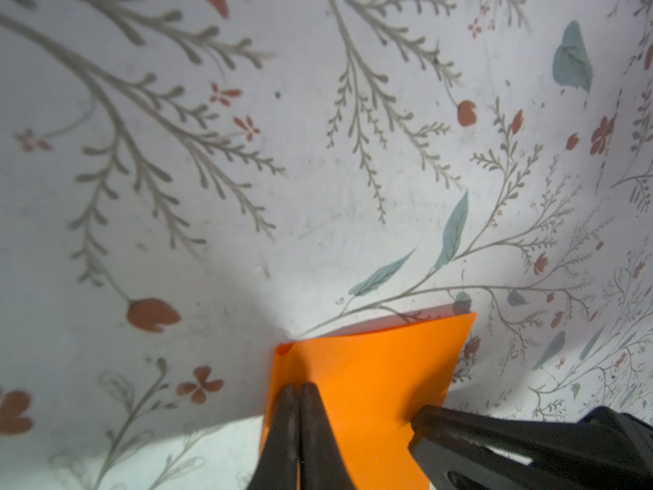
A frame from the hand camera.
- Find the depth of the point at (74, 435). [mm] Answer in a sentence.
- Looking through the camera, the point at (74, 435) is about 65 mm away.
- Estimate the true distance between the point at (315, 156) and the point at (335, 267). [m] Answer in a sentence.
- Measured in 3D, the distance from the point at (315, 156) to the point at (335, 267) is 0.033 m.
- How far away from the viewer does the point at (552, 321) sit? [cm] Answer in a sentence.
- The distance between the lens and the point at (552, 321) is 18.0 cm.
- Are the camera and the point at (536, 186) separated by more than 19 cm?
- No
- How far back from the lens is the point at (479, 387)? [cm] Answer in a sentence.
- Seen from the camera, the point at (479, 387) lies at a depth of 16.3 cm.
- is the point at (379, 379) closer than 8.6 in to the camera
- Yes
